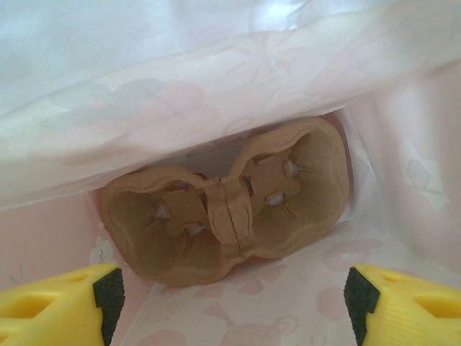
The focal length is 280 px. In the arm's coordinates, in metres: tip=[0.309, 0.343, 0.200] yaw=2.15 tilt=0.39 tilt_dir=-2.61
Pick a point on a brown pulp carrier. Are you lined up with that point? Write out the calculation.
Brown pulp carrier: at (223, 216)
Where the gripper would land: (230, 207)
Error right in the image ≈ -0.005 m
Error up in the image ≈ -0.008 m
Image right, in the arm's axes = (cos(yaw), sin(yaw)) = (cos(2.15), sin(2.15)) = (-0.547, 0.837)
Image up, in the arm's axes = (-sin(yaw), cos(yaw)) = (-0.837, -0.547)
Move = error right · image right + error up · image up = -0.005 · (-0.547, 0.837) + (-0.008) · (-0.837, -0.547) = (0.009, 0.000) m
Target = tip + move = (0.309, 0.343) + (0.009, 0.000) = (0.318, 0.343) m
Length of the move = √(0.009² + 0.000²) = 0.009 m
Lined up (within 0.02 m)? 0.009 < 0.02, so yes
